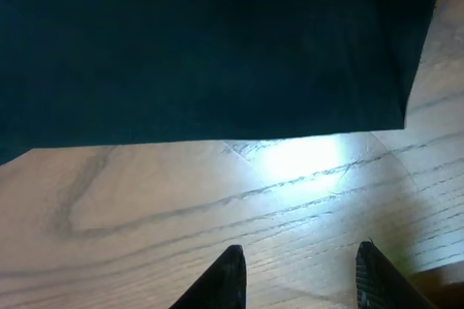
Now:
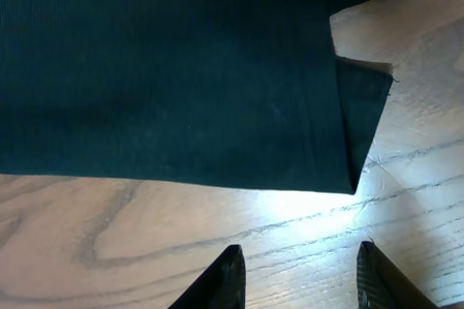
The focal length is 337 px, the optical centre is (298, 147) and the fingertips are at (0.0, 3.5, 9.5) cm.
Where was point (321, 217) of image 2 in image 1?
[304, 182]
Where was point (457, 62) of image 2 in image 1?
[445, 12]
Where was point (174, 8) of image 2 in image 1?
out of view
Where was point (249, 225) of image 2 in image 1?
[230, 192]
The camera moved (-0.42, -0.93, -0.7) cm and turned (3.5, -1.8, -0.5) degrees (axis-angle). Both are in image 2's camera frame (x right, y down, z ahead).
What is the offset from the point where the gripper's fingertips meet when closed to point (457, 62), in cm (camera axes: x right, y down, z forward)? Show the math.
Match in image 1: (445, 12)
Lens distortion: small
Without the rotation = (445, 12) rotated by (-3.5, 1.8, 0.5) degrees = (455, 35)
Parallax in y = 35 − 62 = -27 px
Pixels from centre = 35 − 147 = -112 px
Depth = (focal length × move down − pixels from centre × move ahead) / parallax = (337 × (-0.93) − (-112) × (-0.7)) / (-27) = (-313.41 − 78.4) / (-27) = -391.81 / (-27) = 14.5 cm
Right of the camera = (x − centre x) × depth / focal length = (457 − 298) × 14.5 / 337 = 6.8 cm
Down from the camera = (y − centre y) × depth / focal length = (62 − 147) × 14.5 / 337 = -3.7 cm
Offset = (right, down, depth) − fingertips = (6.8, -3.7, 14.5) − (0.0, 3.5, 9.5) = (6.8, -7.2, 5.0) cm
Between the fingers? no
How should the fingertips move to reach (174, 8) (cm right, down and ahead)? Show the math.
Match in image 1: out of view, so can't triangulate
Depth ≈ 13.9 cm
Right of the camera = (x − centre x) × depth / focal length = (174 − 298) × 13.9 / 337 = -5.1 cm
Down from the camera = (y − centre y) × depth / focal length = (8 − 147) × 13.9 / 337 = -5.7 cm
Offset = (right, down, depth) − fingertips = (-5.1, -5.7, 13.9) − (0.0, 3.5, 9.5) = (-5.1, -9.2, 4.4) cm
Between the fingers? no
